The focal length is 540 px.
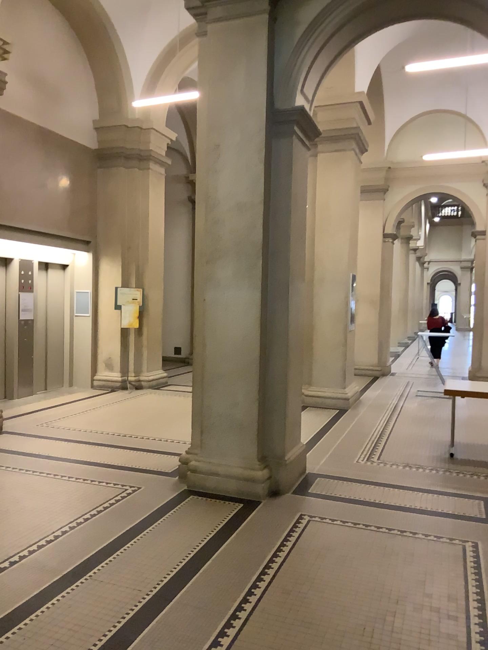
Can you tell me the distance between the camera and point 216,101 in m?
4.57

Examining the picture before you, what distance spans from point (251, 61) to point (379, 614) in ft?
13.2

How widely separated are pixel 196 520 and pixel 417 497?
1832mm

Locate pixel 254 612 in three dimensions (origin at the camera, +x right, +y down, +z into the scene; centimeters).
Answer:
(6, 152, 280)

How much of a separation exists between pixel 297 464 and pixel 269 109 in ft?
10.0

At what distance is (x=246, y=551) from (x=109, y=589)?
2.93 ft

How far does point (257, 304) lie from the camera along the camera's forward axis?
175 inches

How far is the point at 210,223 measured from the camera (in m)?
4.60

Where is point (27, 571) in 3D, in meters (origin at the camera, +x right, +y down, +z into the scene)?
(-1.24, 1.47, 3.12)

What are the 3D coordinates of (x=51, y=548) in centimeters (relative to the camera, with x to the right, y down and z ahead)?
(-121, 145, 341)

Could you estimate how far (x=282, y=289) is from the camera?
4.54 meters

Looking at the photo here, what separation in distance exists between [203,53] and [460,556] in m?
4.30

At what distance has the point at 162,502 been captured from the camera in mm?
4207

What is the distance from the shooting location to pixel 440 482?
4.73m

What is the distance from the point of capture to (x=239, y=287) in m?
4.51

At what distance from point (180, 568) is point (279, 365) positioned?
6.17ft

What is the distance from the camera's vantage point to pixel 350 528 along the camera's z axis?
3.82 m

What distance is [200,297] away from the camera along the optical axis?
15.4 feet
